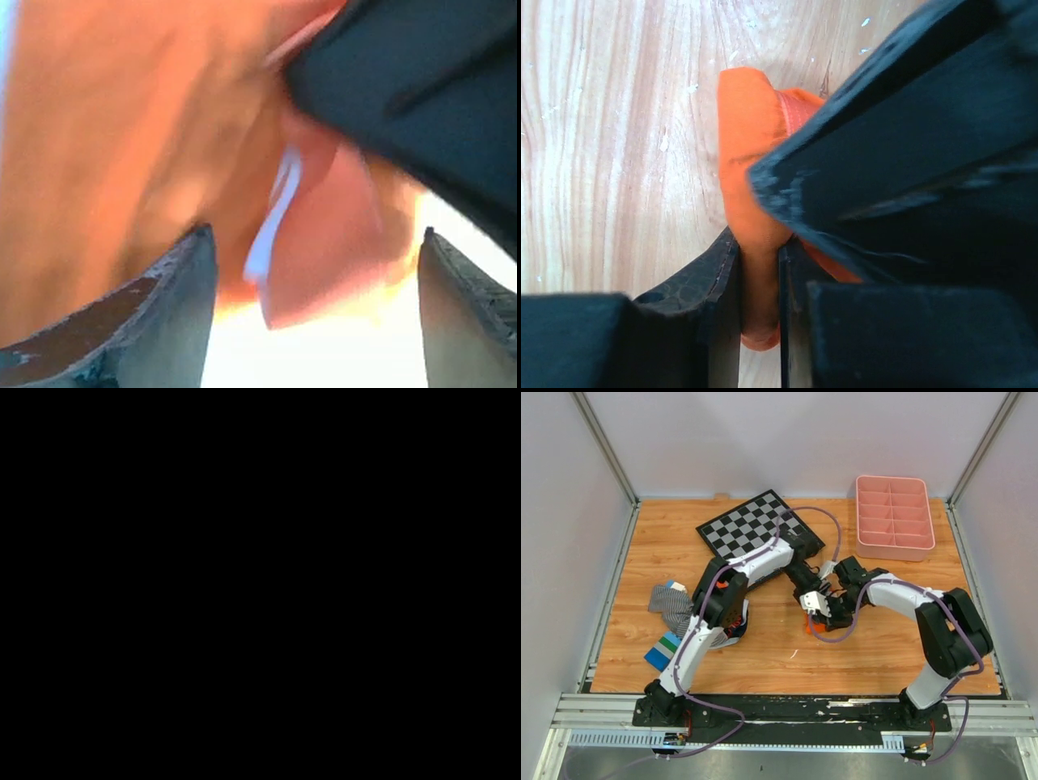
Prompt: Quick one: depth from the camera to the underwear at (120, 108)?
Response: 0.134 metres

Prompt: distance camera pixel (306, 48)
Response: 0.139 metres

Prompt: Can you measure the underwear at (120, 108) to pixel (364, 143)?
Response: 0.052 metres

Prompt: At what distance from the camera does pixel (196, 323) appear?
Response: 0.123 metres

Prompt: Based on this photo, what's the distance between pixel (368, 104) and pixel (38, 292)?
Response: 0.080 metres

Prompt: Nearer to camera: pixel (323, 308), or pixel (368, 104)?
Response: pixel (368, 104)

